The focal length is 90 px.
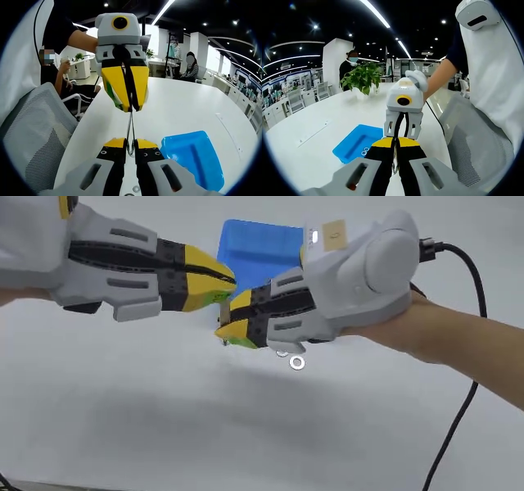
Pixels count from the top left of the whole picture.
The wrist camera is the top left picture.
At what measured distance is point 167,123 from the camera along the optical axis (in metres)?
0.245

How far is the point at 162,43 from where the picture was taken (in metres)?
3.424

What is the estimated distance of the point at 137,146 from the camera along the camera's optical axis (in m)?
0.089

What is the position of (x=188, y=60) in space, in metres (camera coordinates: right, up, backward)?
(1.383, 0.960, -1.588)

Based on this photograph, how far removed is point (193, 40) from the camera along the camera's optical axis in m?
2.540

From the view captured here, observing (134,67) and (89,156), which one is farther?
(89,156)

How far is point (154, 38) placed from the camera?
3.321 meters

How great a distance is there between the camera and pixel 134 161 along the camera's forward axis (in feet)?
0.485

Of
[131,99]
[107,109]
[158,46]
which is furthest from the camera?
[158,46]

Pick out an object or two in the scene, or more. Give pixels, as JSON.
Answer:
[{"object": "tweezers", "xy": [130, 127]}]

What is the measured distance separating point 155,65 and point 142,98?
9.798ft

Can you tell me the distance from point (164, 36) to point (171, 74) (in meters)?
2.857

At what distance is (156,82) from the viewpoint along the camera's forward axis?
54.7cm

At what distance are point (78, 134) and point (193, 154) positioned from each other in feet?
1.002

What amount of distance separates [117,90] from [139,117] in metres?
0.212

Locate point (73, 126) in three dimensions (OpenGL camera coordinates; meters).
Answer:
(-0.178, -0.082, -0.214)

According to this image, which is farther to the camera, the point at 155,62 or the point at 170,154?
the point at 155,62

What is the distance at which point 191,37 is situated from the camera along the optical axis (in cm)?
258.8
